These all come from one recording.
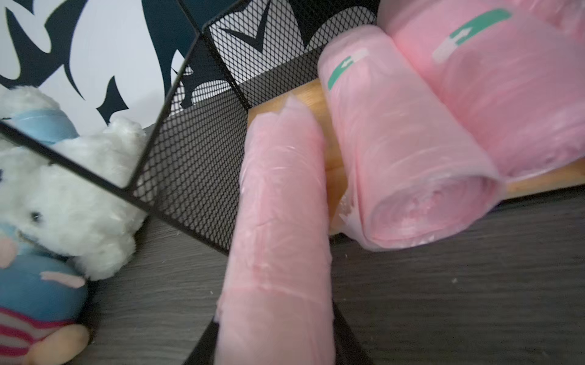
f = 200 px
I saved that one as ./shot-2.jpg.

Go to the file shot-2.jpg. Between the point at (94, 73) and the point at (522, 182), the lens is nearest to the point at (522, 182).
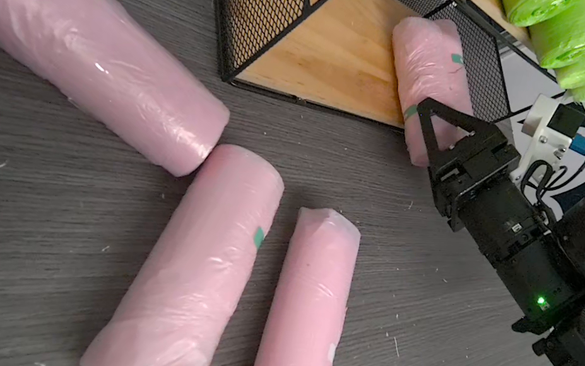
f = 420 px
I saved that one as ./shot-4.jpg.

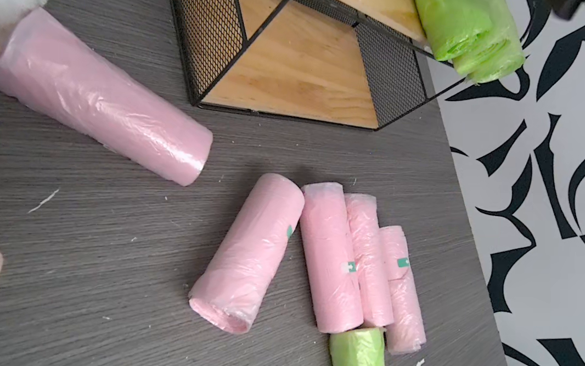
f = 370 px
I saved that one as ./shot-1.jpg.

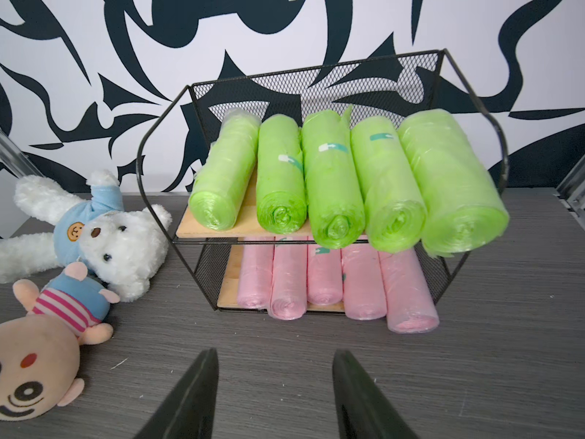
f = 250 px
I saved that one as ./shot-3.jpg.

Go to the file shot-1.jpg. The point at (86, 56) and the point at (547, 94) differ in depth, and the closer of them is the point at (86, 56).
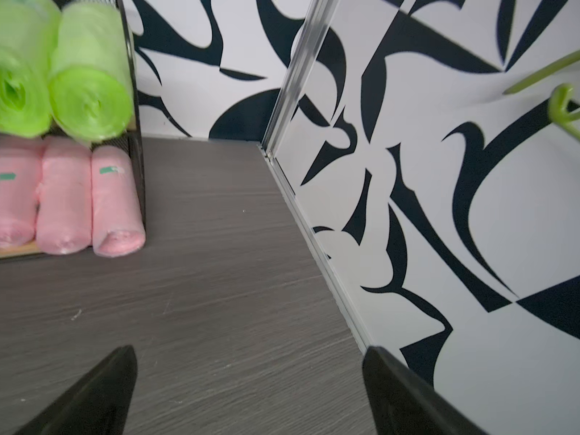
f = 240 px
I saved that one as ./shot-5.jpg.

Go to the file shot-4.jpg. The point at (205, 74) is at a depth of 311 mm.
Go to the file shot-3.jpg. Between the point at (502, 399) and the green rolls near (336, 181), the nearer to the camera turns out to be the green rolls near (336, 181).
